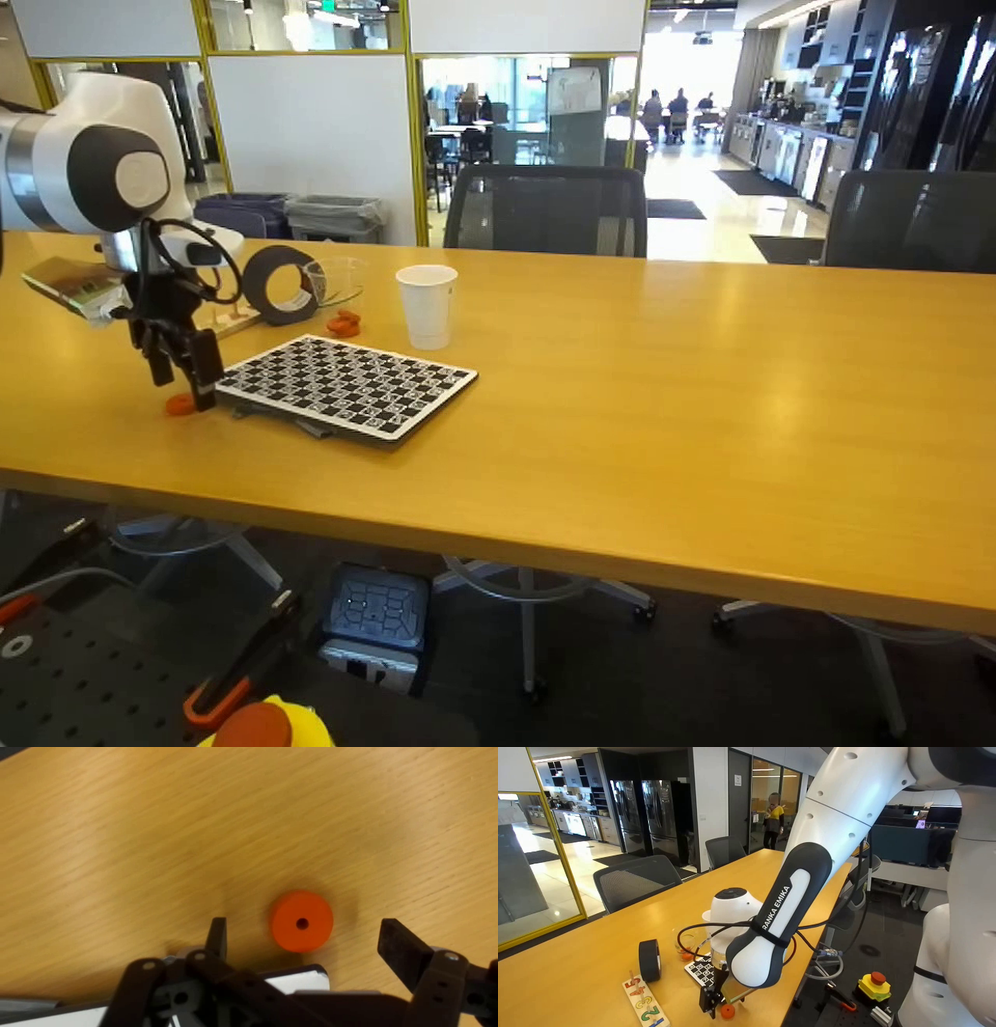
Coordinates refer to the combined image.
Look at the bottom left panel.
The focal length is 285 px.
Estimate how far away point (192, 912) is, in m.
0.168
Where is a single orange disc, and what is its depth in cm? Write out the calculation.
Location: (288, 929)
Edge pixels: (268, 921), (333, 921)
Apparent size = 333 - 268 = 65 px
Physical size ~ 3.8 cm
Distance from the camera = focal length * physical size / apparent size = 285 * 3.8 / 65 = 16.7 cm
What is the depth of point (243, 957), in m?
0.179
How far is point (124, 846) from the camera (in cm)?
15.4
